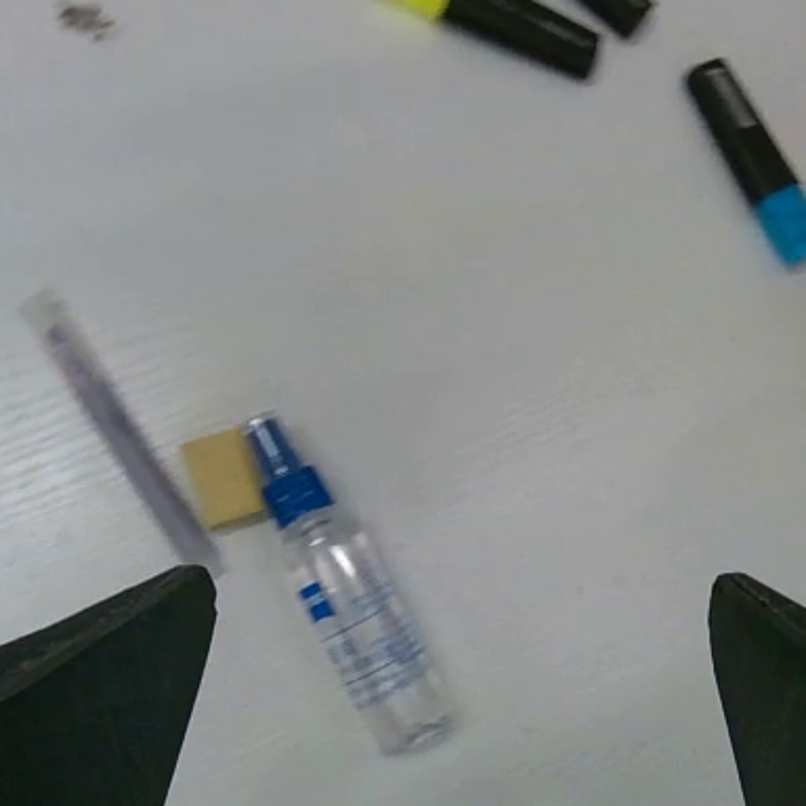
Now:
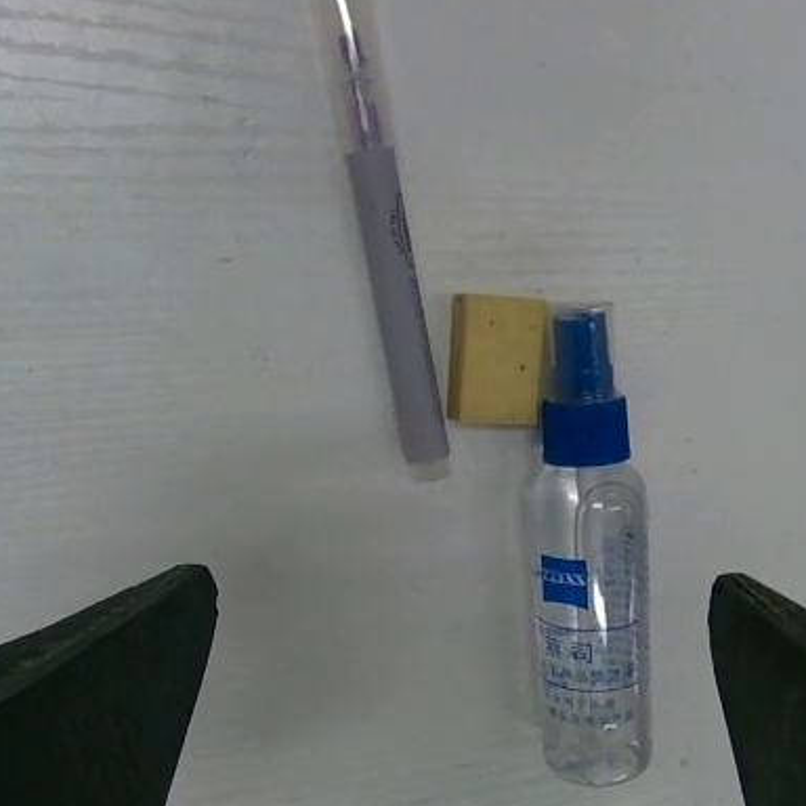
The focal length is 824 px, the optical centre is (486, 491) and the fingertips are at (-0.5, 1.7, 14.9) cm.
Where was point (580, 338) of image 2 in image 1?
[259, 440]
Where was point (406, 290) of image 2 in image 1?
[139, 457]
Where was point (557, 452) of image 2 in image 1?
[281, 517]
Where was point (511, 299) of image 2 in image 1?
[212, 436]
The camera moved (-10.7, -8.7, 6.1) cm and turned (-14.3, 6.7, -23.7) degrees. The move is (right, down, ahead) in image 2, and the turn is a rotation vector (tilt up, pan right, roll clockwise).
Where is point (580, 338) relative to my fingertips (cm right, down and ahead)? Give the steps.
Match in image 1: (259, 440)
Lens distortion: small
With the camera's turn undone = (259, 440) rotated by (14.3, -6.7, 23.7) degrees = (225, 105)
Shift in x = 225 - 580 = -355 px
Pixels from centre = 225 - 486 = -261 px
Depth = (focal length × move right - pixels from centre × move ahead) / shift = (824 × (-10.7) - (-261) × 6.1) / (-355) = (-8816.8 - (-1592.1)) / (-355) = -7224.7 / (-355) = 20.4 cm
Right of the camera = (x - centre x) × depth / focal length = (580 - 486) × 20.4 / 824 = 2.3 cm
Down from the camera = (y - centre y) × depth / focal length = (338 - 491) × 20.4 / 824 = -3.8 cm
From the fingertips = (right, down, depth) - fingertips = (2.3, -3.8, 20.4) - (-0.5, 1.7, 14.9) = (2.8, -5.5, 5.5) cm
Is that point where the fingertips would close? no
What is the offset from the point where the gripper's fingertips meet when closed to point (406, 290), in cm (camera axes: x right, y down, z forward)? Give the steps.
Match in image 1: (139, 457)
Lens distortion: small
With the camera's turn undone = (139, 457) rotated by (14.3, -6.7, 23.7) degrees = (88, 62)
Shift in x = 88 - 406 = -318 px
Pixels from centre = 88 - 486 = -398 px
Depth = (focal length × move right - pixels from centre × move ahead) / shift = (824 × (-10.7) - (-398) × 6.1) / (-318) = (-8816.8 - (-2427.8)) / (-318) = -6389 / (-318) = 20.1 cm
Right of the camera = (x - centre x) × depth / focal length = (406 - 486) × 20.1 / 824 = -2.0 cm
Down from the camera = (y - centre y) × depth / focal length = (290 - 491) × 20.1 / 824 = -4.9 cm
From the fingertips = (right, down, depth) - fingertips = (-2.0, -4.9, 20.1) - (-0.5, 1.7, 14.9) = (-1.5, -6.6, 5.2) cm
Is that point where the fingertips would close? no
